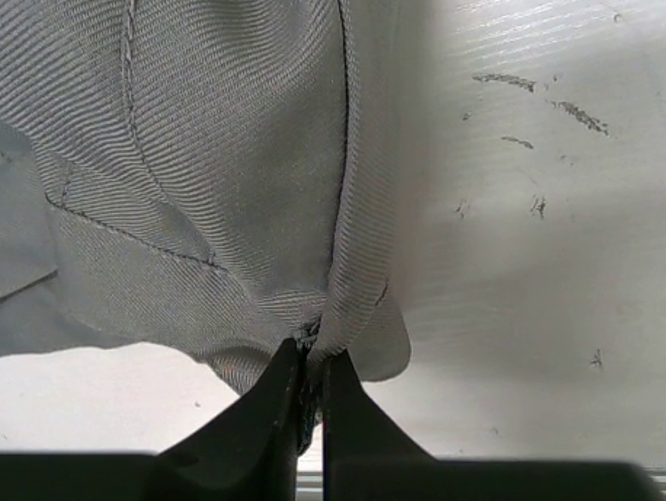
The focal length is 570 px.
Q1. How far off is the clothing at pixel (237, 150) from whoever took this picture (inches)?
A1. The depth is 5.3 in.

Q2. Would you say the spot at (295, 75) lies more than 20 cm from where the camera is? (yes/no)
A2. no

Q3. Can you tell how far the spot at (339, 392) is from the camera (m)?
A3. Roughly 0.104 m.

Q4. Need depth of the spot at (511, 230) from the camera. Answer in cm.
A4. That's 16.5 cm.

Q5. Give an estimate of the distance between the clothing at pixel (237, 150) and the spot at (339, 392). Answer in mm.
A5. Around 63 mm, point to point.

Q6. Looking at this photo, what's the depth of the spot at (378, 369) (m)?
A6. That's 0.175 m.

